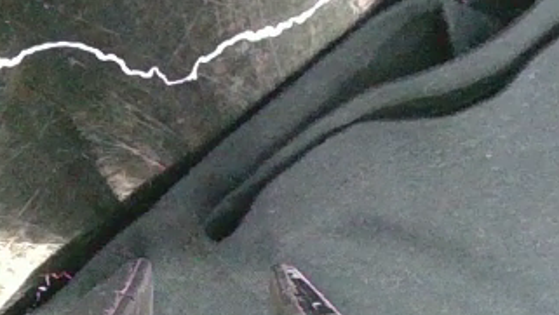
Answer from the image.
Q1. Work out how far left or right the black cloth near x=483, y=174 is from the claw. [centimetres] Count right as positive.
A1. 6.8

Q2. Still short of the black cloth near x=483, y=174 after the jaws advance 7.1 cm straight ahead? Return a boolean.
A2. False

